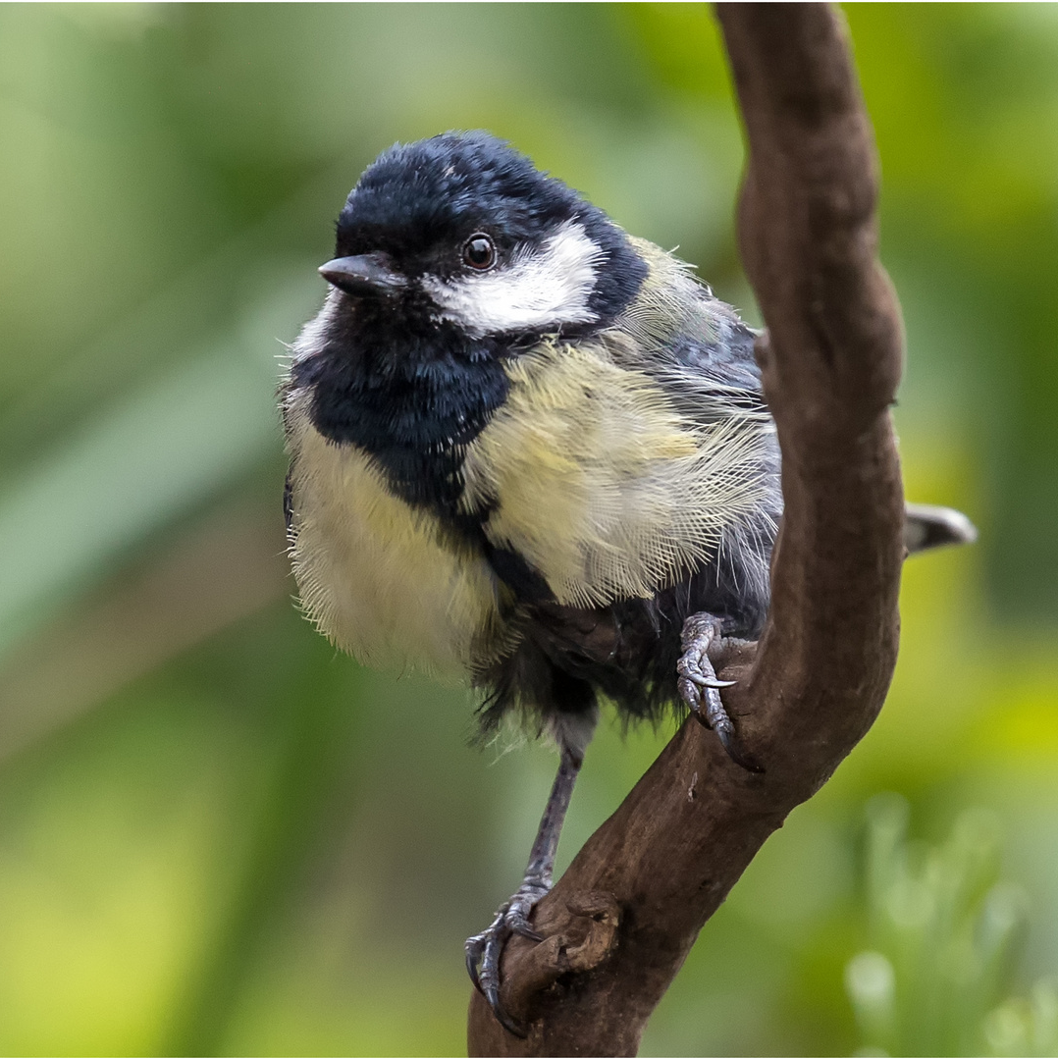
the great tit bird depth value: 206 mm
estimated width of the great tit bird: 48 mm
